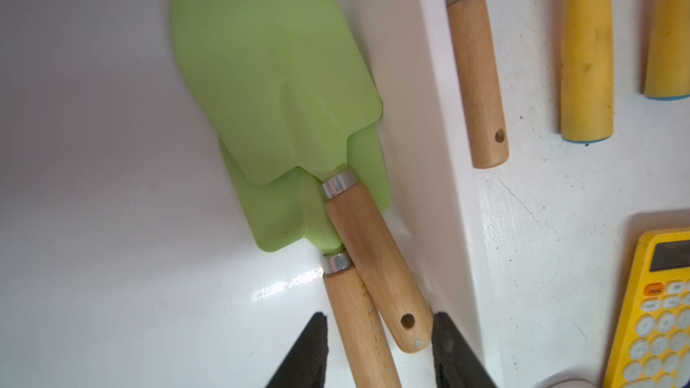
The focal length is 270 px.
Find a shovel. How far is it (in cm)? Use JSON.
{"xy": [275, 73], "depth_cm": 12.2}
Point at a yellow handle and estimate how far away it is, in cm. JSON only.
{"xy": [588, 42], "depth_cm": 14.1}
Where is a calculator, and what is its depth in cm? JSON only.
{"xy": [680, 258], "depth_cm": 19.0}
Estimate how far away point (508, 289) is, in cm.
18.4
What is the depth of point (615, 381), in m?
0.21
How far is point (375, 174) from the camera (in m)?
0.14
